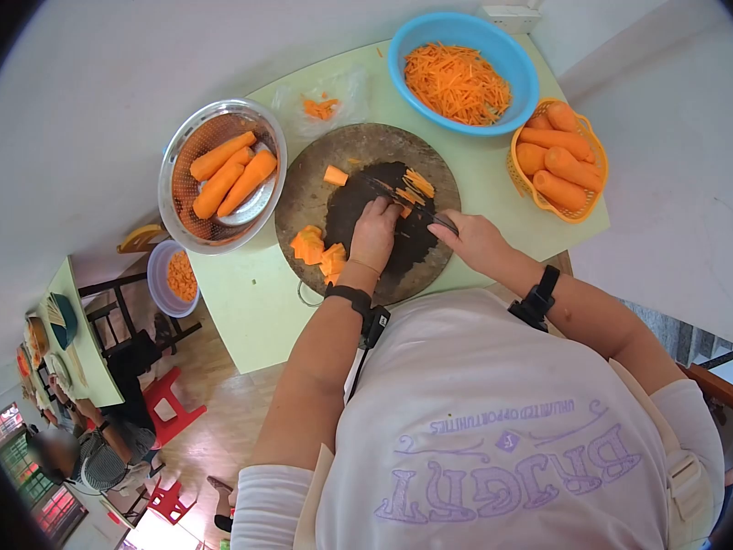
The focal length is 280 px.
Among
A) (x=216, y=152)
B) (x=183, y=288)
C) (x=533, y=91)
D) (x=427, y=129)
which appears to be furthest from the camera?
(x=183, y=288)

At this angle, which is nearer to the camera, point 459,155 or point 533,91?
point 533,91

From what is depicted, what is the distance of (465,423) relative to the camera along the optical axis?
16.7 cm

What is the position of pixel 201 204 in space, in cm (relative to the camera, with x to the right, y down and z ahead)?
(-34.6, -14.3, 49.9)

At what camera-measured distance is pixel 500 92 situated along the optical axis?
1.420 feet

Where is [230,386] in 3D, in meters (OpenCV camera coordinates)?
(-0.773, 0.631, 1.362)

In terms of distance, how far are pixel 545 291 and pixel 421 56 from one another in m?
0.48

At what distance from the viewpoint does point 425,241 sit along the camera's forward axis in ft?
1.63

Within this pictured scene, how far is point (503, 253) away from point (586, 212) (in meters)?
0.28

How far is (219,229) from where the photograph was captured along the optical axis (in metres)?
0.53

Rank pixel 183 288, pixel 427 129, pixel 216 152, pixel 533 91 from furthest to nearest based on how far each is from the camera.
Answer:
pixel 183 288, pixel 427 129, pixel 216 152, pixel 533 91

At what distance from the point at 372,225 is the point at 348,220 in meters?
0.10

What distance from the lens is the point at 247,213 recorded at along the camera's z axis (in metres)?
0.54

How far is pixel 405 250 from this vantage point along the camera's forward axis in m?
0.50

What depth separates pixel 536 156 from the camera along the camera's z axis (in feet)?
1.28

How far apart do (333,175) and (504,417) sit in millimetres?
449

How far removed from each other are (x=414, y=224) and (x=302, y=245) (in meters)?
0.20

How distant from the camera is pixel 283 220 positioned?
504 millimetres

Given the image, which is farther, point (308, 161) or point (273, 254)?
point (273, 254)

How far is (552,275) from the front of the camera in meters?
0.31

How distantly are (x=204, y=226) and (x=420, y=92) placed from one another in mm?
508

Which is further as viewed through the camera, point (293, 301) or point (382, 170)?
point (293, 301)

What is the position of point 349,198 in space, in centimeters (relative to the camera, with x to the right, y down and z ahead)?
(-3.1, -13.8, 49.8)
